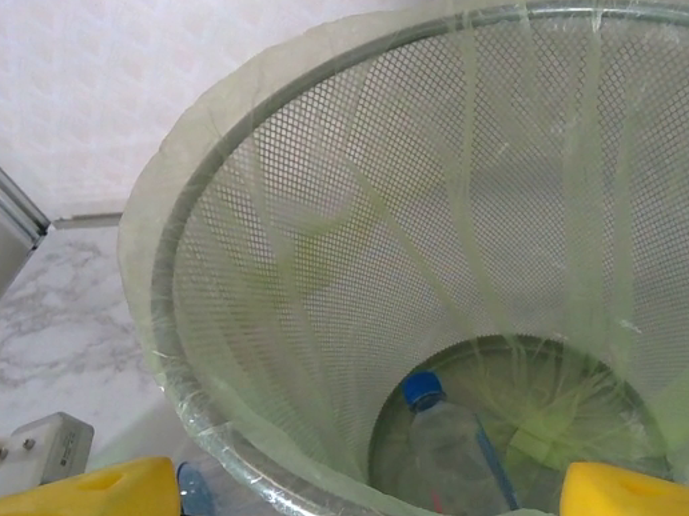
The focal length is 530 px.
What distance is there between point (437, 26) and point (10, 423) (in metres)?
0.564

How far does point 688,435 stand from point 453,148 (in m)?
0.235

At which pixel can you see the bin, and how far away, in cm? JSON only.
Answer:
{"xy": [289, 228], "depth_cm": 29.1}

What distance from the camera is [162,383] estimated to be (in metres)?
0.165

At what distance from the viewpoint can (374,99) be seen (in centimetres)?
29.2

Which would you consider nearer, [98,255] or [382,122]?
[382,122]

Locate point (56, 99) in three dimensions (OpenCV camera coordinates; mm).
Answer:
(-342, -189, 647)

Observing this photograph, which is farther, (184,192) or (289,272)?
(289,272)

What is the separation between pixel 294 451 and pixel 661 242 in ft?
0.822

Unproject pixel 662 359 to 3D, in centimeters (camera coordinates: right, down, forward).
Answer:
(21.0, 6.7, 33.2)

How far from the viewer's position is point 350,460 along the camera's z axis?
35.4 centimetres

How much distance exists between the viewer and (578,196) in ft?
1.042

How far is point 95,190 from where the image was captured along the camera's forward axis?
760mm

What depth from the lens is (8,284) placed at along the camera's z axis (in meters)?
0.736

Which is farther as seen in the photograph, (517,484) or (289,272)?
(517,484)

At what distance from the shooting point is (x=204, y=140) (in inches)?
9.74

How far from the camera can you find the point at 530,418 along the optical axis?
15.77 inches

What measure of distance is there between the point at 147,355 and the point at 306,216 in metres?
0.144

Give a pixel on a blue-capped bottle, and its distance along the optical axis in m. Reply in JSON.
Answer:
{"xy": [450, 448], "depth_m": 0.392}
